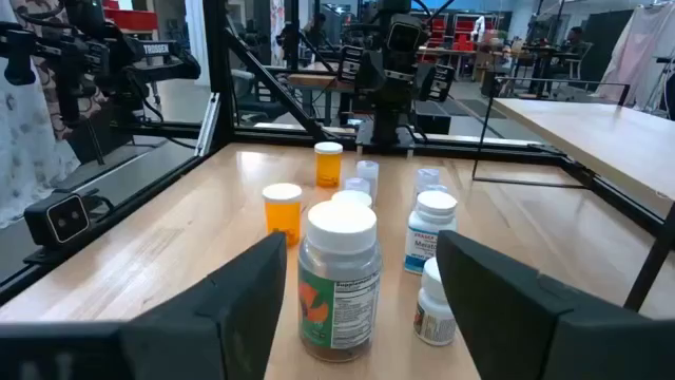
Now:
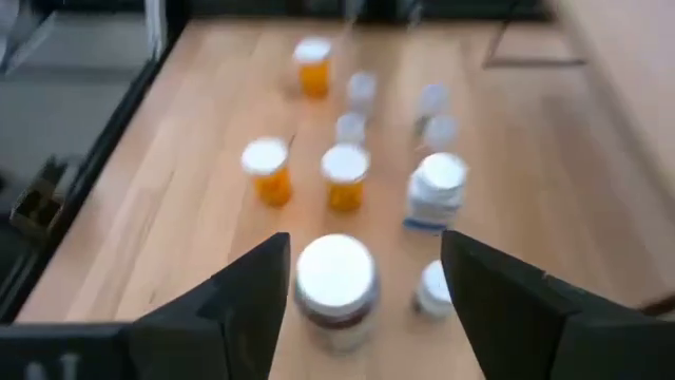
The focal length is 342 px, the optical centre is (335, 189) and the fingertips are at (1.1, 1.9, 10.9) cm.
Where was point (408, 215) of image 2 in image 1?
[409, 253]
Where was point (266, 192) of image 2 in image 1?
[278, 215]
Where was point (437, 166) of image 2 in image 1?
[431, 195]
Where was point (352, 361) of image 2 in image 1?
[350, 369]
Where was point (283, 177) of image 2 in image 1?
[295, 211]
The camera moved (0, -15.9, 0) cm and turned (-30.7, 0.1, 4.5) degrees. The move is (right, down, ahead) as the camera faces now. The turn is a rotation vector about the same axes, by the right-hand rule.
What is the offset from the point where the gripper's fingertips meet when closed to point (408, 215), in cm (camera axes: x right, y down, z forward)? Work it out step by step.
In image 1: (409, 253)
Lens distortion: small
Corrected for the turn = (409, 253) rotated by (30.7, -0.1, -4.5) degrees = (410, 57)
Disparity in y = 57 - 215 = -158 px
Pixels from centre = 57 - 189 = -132 px
Depth = (focal length × move down - pixels from centre × move ahead) / disparity = (342 × (-15.9) - (-132) × 0) / (-158) = (-5437.8 - 0) / (-158) = -5437.8 / (-158) = 34.4 cm
Right of the camera = (x - centre x) × depth / focal length = (408 - 335) × 34.4 / 342 = 7.3 cm
Down from the camera = (y - centre y) × depth / focal length = (215 - 189) × 34.4 / 342 = 2.6 cm
Offset = (right, down, depth) - fingertips = (7.3, 2.6, 34.4) - (1.1, 1.9, 10.9) = (6.2, 0.7, 23.5) cm
Between the fingers? no
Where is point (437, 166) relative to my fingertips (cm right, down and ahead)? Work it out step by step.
In image 1: (431, 195)
Lens distortion: small
Corrected for the turn = (431, 195) rotated by (30.7, -0.1, -4.5) degrees = (438, -15)
Disparity in y = -15 - 166 = -181 px
Pixels from centre = -15 - 189 = -204 px
Depth = (focal length × move down - pixels from centre × move ahead) / disparity = (342 × (-15.9) - (-204) × 0) / (-181) = (-5437.8 - 0) / (-181) = -5437.8 / (-181) = 30.0 cm
Right of the camera = (x - centre x) × depth / focal length = (437 - 335) × 30.0 / 342 = 8.9 cm
Down from the camera = (y - centre y) × depth / focal length = (166 - 189) × 30.0 / 342 = -2.0 cm
Offset = (right, down, depth) - fingertips = (8.9, -2.0, 30.0) - (1.1, 1.9, 10.9) = (7.8, -3.9, 19.1) cm
Between the fingers? no
